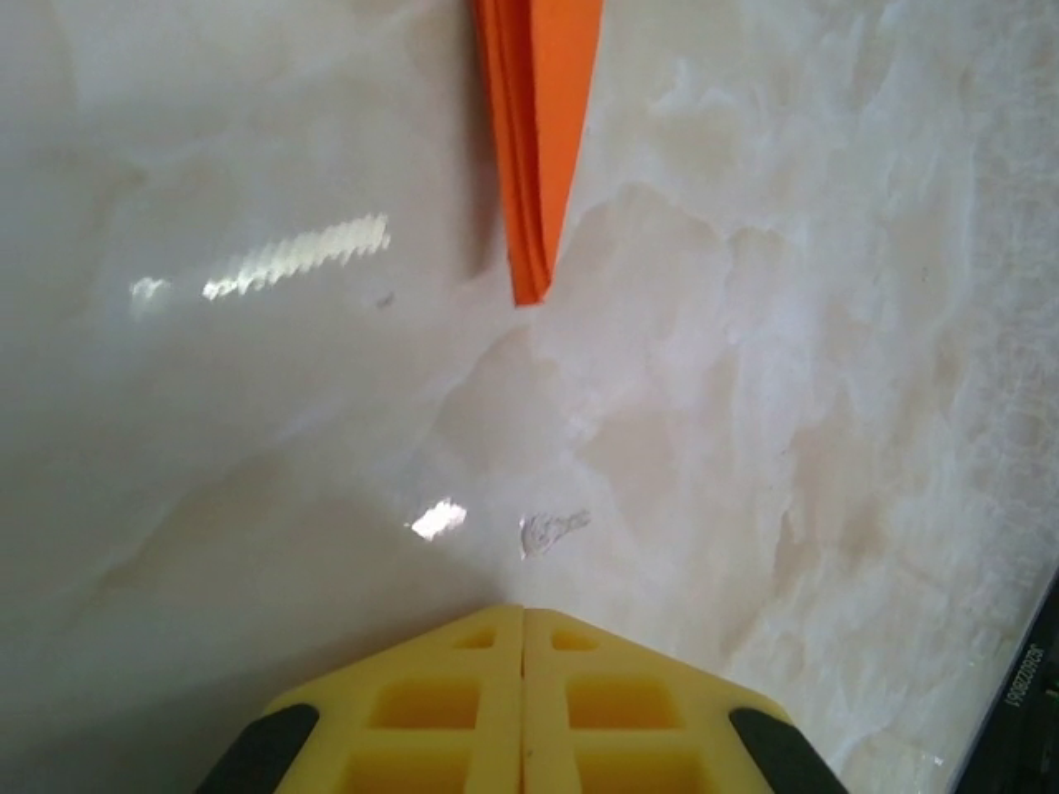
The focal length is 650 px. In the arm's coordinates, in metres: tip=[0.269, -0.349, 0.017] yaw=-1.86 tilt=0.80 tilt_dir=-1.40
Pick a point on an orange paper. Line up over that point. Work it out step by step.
Orange paper: pixel (535, 42)
Spot straight below the gripper: (514, 634)
Gap right in the image ≈ -0.005 m, after correcting for the viewing angle (in raw pixels, the point is right of the landing spot)
Gap up in the image ≈ 0.078 m
Image right, in the arm's axes = (cos(yaw), sin(yaw)) = (cos(-1.86), sin(-1.86)) = (-0.285, -0.958)
Image up, in the arm's axes = (-sin(yaw), cos(yaw)) = (0.958, -0.285)
Move = gap right × image right + gap up × image up = -0.005 × (-0.285, -0.958) + 0.078 × (0.958, -0.285) = (0.076, -0.017) m
Goal = tip + move = (0.269, -0.349) + (0.076, -0.017) = (0.345, -0.366) m
Length of the move = √(0.076² + (-0.017)²) = 0.078 m
Lined up already (within 0.02 m)? 0.078 ≥ 0.02, so no
